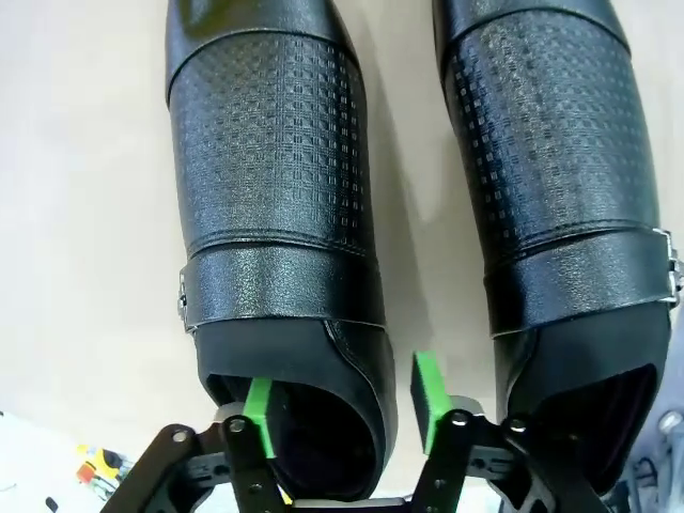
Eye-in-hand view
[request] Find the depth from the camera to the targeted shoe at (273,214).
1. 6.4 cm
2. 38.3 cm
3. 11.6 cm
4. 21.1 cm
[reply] 3
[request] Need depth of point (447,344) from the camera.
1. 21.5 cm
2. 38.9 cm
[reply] 1
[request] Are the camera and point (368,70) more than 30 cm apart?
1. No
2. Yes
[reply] 1
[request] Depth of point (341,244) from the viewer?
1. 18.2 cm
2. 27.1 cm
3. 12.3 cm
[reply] 3
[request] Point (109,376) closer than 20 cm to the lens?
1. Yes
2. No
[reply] 2
